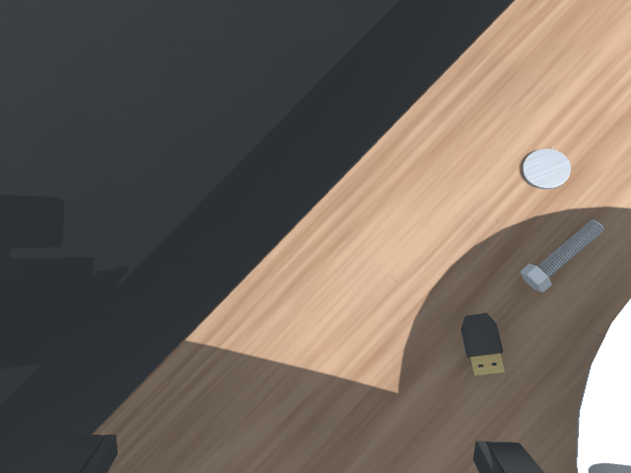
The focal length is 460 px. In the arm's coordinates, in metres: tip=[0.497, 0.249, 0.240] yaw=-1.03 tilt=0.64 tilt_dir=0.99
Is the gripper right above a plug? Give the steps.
Plug: pixel (482, 344)
Spot straight below the gripper: (397, 412)
Error right in the image ~ 0.043 m
Error up in the image ~ 0.033 m
Image right, in the arm's axes = (cos(yaw), sin(yaw)) = (cos(-1.03), sin(-1.03)) = (0.515, -0.857)
Image up, in the arm's axes = (-sin(yaw), cos(yaw)) = (0.857, 0.515)
Move = error right * image right + error up * image up = 0.043 * (0.515, -0.857) + 0.033 * (0.857, 0.515) = (0.050, -0.020) m
New position = tip + move = (0.497, 0.249) + (0.050, -0.020) = (0.547, 0.229) m
Length of the move = sqrt(0.050**2 + (-0.020)**2) = 0.054 m
Lined up (within 0.02 m)? 0.054 >= 0.02, so no
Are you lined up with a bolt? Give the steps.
Bolt: pixel (560, 256)
Spot straight below the gripper: (397, 412)
Error right in the image ~ 0.083 m
Error up in the image ~ 0.075 m
Image right, in the arm's axes = (cos(yaw), sin(yaw)) = (cos(-1.03), sin(-1.03)) = (0.515, -0.857)
Image up, in the arm's axes = (-sin(yaw), cos(yaw)) = (0.857, 0.515)
Move = error right * image right + error up * image up = 0.083 * (0.515, -0.857) + 0.075 * (0.857, 0.515) = (0.107, -0.033) m
New position = tip + move = (0.497, 0.249) + (0.107, -0.033) = (0.604, 0.216) m
Length of the move = sqrt(0.107**2 + (-0.033)**2) = 0.112 m
Lined up (within 0.02 m)? 0.112 >= 0.02, so no
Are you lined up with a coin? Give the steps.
Coin: pixel (546, 168)
Spot straight below the gripper: (397, 412)
Error right in the image ~ 0.085 m
Error up in the image ~ 0.125 m
Image right, in the arm's axes = (cos(yaw), sin(yaw)) = (cos(-1.03), sin(-1.03)) = (0.515, -0.857)
Image up, in the arm's axes = (-sin(yaw), cos(yaw)) = (0.857, 0.515)
Move = error right * image right + error up * image up = 0.085 * (0.515, -0.857) + 0.125 * (0.857, 0.515) = (0.151, -0.008) m
New position = tip + move = (0.497, 0.249) + (0.151, -0.008) = (0.648, 0.241) m
Length of the move = sqrt(0.151**2 + (-0.008)**2) = 0.151 m
Lined up (within 0.02 m)? 0.151 >= 0.02, so no
